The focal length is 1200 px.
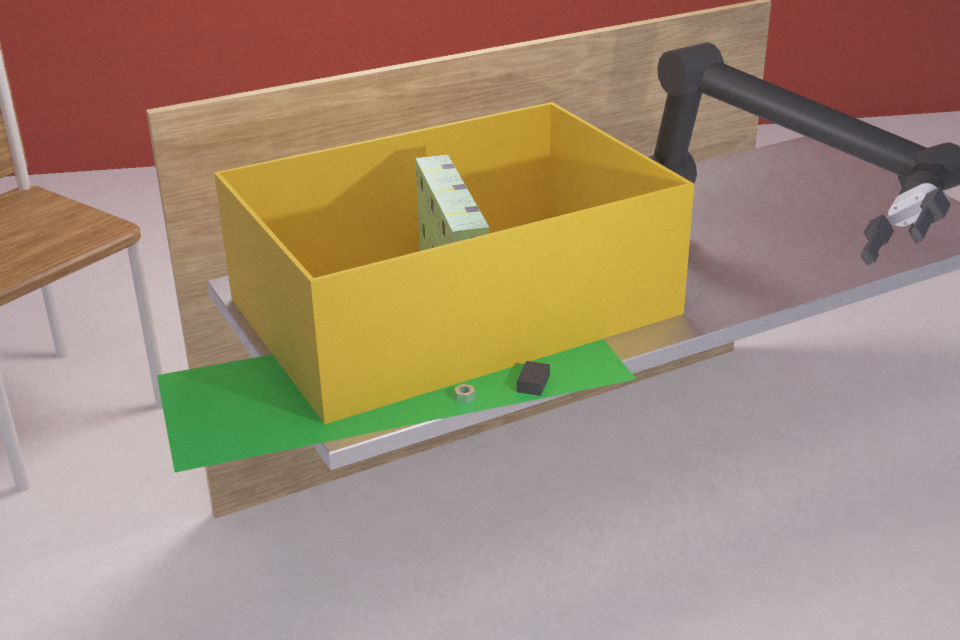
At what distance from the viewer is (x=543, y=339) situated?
1746 mm

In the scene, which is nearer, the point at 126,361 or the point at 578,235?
the point at 578,235

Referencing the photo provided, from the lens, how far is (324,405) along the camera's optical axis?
1.61 metres

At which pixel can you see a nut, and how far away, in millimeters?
(464, 393), 1657 millimeters

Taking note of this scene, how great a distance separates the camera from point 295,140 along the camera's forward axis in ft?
7.08

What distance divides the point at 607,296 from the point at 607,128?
31.64 inches

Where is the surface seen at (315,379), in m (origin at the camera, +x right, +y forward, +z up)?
(-0.221, 1.606, -0.080)

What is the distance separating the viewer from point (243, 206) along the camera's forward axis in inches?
67.38

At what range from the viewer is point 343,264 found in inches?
78.44

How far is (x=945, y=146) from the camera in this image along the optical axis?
6.005 feet

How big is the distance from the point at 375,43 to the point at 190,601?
2.24 metres

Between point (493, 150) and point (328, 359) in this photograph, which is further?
point (493, 150)

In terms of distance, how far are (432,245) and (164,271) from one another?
176.0 centimetres

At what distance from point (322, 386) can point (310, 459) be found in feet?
3.09

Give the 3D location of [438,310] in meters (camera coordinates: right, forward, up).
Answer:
(-0.057, 1.629, 0.013)

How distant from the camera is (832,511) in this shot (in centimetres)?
244.2

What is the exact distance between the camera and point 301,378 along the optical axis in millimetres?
1668

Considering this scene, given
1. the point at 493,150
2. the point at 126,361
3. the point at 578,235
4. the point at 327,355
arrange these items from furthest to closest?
1. the point at 126,361
2. the point at 493,150
3. the point at 578,235
4. the point at 327,355
